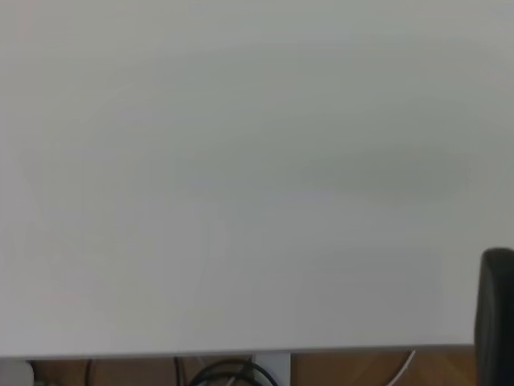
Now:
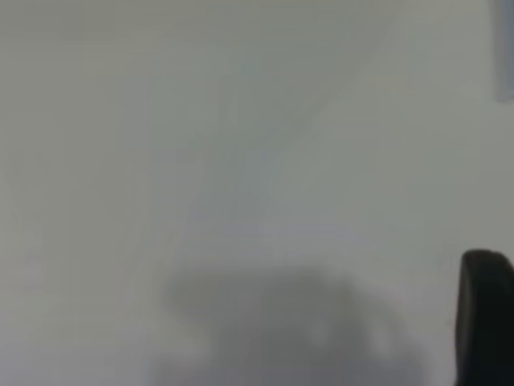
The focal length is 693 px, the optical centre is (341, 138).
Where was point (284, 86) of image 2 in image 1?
[372, 55]
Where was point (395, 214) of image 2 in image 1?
[472, 156]
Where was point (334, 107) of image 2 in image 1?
[416, 70]
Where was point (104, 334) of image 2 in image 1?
[212, 248]
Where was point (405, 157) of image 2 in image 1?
[481, 110]
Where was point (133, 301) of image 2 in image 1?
[237, 222]
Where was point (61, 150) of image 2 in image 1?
[187, 103]
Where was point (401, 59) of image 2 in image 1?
[476, 32]
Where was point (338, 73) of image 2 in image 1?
[420, 44]
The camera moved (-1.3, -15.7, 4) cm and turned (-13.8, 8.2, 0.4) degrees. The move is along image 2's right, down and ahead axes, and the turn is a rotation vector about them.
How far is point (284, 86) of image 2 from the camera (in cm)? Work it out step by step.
In image 1: (372, 55)
Lens distortion: small
With the camera's turn undone = (372, 55) rotated by (13.8, -8.2, -0.4) degrees = (270, -124)
Disparity in y = -124 - 86 = -210 px
Pixels from centre = -124 - 138 = -262 px
Depth = (focal length · move down - pixels from centre · move ahead) / disparity = (693 · (-15.7) - (-262) · 4) / (-210) = (-10880.1 - (-1048)) / (-210) = -9832.1 / (-210) = 46.8 cm
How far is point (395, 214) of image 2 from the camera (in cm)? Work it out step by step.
In image 1: (472, 156)
Lens distortion: small
With the camera's turn undone = (472, 156) rotated by (13.8, -8.2, -0.4) degrees = (372, -13)
Disparity in y = -13 - 214 = -227 px
Pixels from centre = -13 - 138 = -151 px
Depth = (focal length · move down - pixels from centre · move ahead) / disparity = (693 · (-15.7) - (-151) · 4) / (-227) = (-10880.1 - (-604)) / (-227) = -10276.1 / (-227) = 45.3 cm
